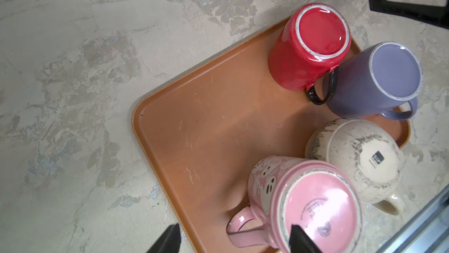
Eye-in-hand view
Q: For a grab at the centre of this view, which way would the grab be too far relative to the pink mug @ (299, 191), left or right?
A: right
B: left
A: B
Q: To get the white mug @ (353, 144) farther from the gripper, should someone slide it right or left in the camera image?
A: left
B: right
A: B
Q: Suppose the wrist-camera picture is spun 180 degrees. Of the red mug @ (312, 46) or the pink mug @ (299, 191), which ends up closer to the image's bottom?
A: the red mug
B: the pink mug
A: A
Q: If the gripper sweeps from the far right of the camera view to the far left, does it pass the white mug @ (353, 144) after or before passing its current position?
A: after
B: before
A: B
